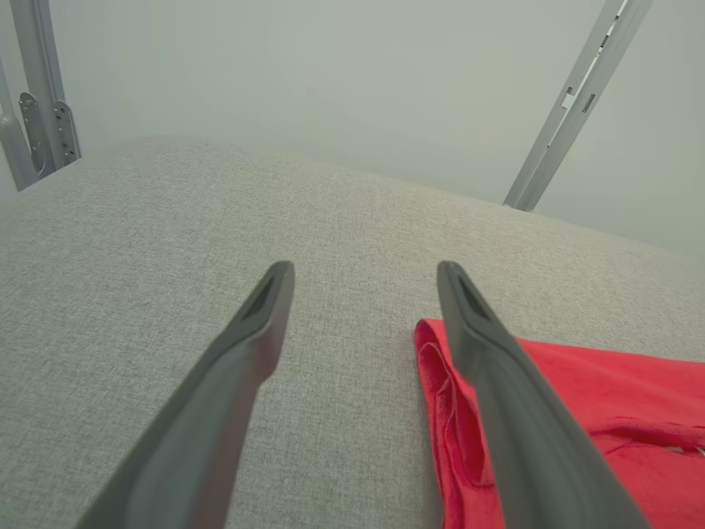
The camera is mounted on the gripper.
Seen from the camera, the point at column 141, row 125 lies at a depth of 29.1in.
Seen from the camera, the point at column 350, row 115 lies at a depth of 27.6in.
Seen from the camera, the point at column 631, row 112 lies at a depth of 26.0in.
Seen from the camera, the point at column 136, row 458 lies at a depth of 2.2in.
Seen from the camera, the point at column 355, row 471 lies at a depth of 6.8in.
Seen from the camera, the point at column 230, row 189 lies at a depth of 13.4in.
